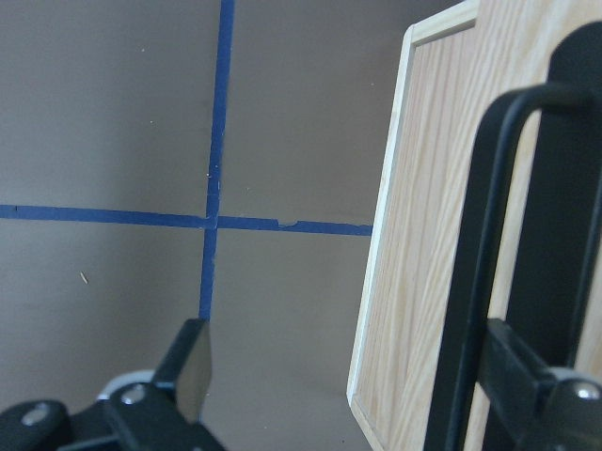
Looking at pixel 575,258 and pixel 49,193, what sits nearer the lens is pixel 575,258.
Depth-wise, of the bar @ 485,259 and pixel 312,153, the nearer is the bar @ 485,259.
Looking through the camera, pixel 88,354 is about 14 inches away.
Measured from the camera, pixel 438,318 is 11 inches away.
